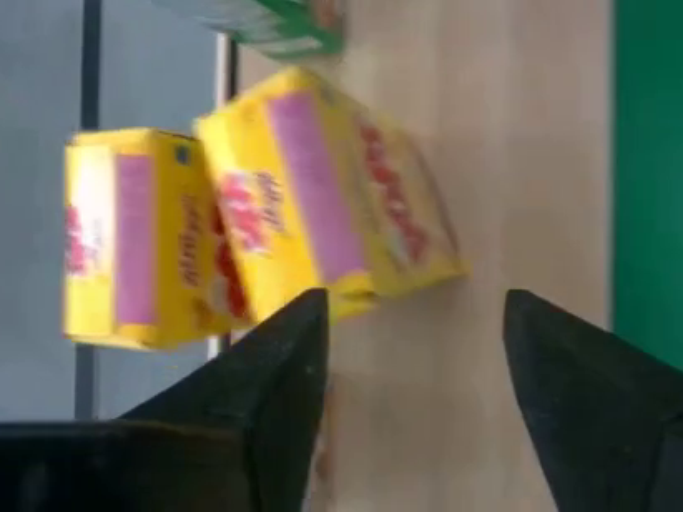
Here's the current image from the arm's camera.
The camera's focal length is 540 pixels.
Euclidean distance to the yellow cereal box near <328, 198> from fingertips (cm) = 5
